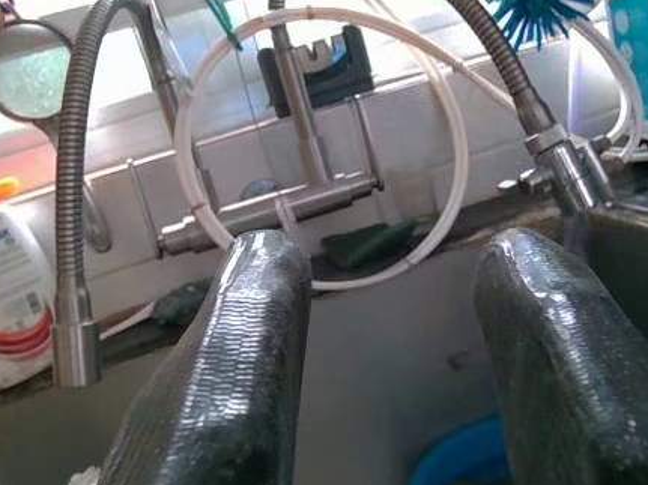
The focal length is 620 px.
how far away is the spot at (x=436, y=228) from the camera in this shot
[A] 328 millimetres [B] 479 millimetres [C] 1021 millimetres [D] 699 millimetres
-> B
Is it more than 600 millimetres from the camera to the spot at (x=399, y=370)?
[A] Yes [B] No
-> B
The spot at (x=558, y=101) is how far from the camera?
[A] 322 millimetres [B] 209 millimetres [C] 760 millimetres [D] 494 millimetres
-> D
